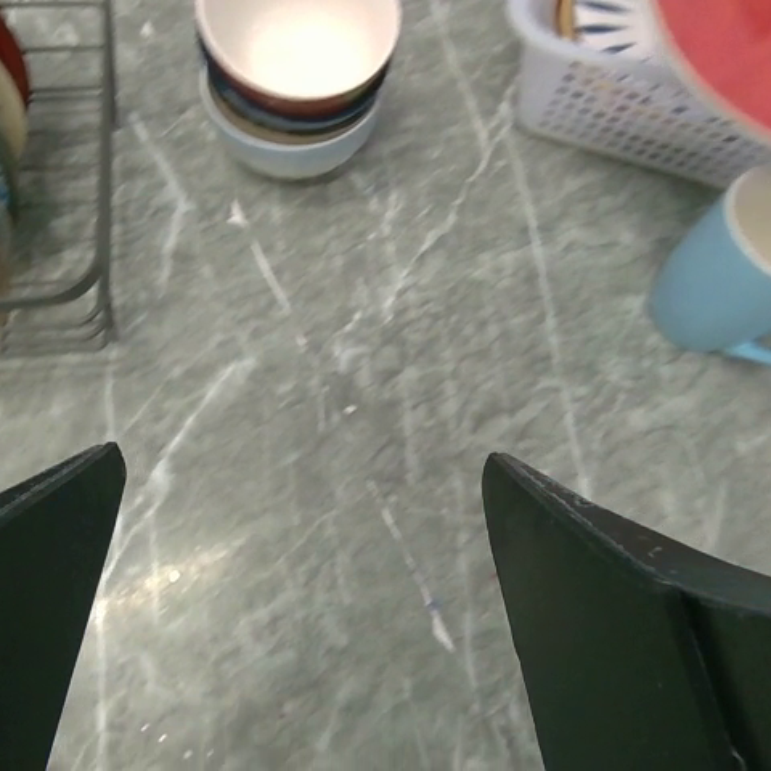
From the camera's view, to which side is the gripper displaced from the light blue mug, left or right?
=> Left.
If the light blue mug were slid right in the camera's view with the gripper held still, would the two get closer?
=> No.
